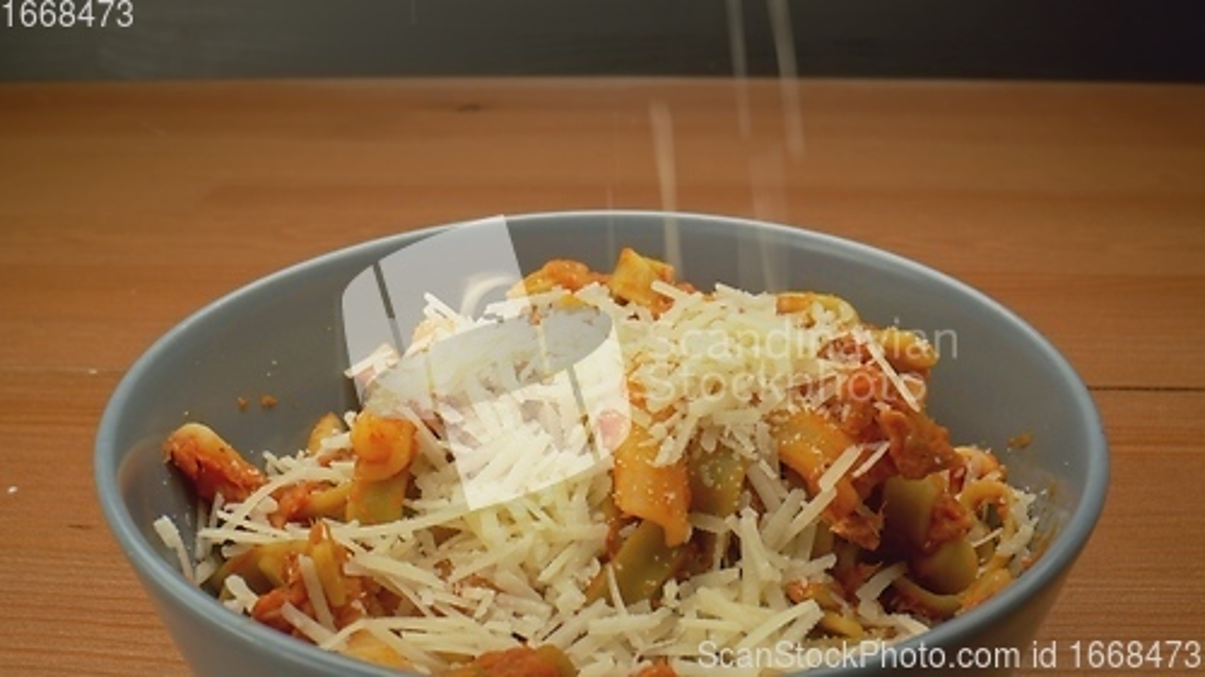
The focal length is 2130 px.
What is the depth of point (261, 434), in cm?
40.8
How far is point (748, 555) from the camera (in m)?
0.348
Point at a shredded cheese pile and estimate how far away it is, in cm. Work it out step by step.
Position in the image: (569, 521)
Edge pixels: (201, 579), (1018, 499)
Size in pixels = √((1018 - 201)² + (579 - 499)²) = 821 px
Physical size ≈ 13.6 cm
Distance from the camera = focal length · physical size / size in pixels = 2130 · 13.6 / 821 = 35.3 cm
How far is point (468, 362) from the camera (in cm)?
38.0
